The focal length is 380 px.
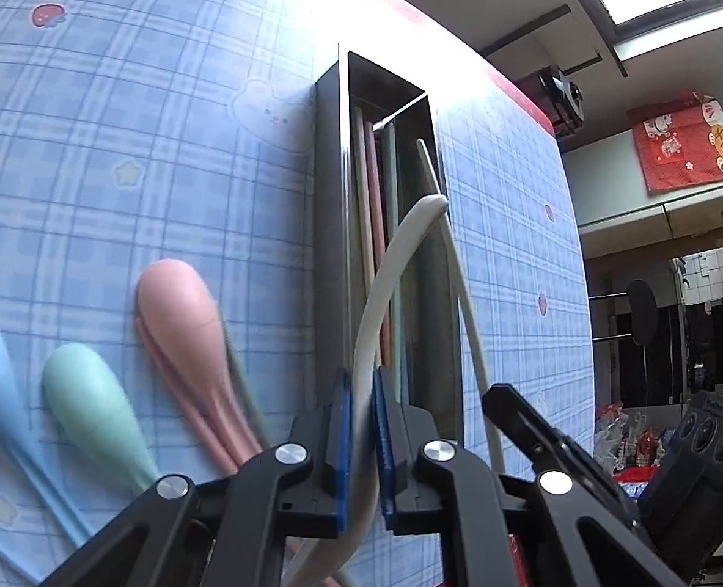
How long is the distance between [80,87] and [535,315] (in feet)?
1.626

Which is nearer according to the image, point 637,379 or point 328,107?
point 328,107

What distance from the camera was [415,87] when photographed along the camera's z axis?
0.285 metres

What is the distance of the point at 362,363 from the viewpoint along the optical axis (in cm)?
11.6

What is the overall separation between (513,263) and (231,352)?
13.21 inches

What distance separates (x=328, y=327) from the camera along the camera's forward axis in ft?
0.728

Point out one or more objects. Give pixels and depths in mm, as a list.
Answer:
- white spoon (390,288): 118 mm

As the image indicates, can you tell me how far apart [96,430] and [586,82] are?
1.975 metres

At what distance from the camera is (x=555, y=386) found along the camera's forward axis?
1.471 feet

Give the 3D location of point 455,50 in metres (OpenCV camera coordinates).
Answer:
(0.132, -0.339, 0.439)

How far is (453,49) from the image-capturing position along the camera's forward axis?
43.5 centimetres

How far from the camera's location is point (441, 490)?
0.241 feet

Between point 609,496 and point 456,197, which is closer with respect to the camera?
point 609,496

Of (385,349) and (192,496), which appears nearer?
(192,496)

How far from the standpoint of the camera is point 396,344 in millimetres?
265

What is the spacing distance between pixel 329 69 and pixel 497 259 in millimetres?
259

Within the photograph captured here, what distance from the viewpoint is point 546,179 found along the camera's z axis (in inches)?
21.35

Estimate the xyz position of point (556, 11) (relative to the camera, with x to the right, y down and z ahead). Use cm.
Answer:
(72.4, -104.0, 96.7)
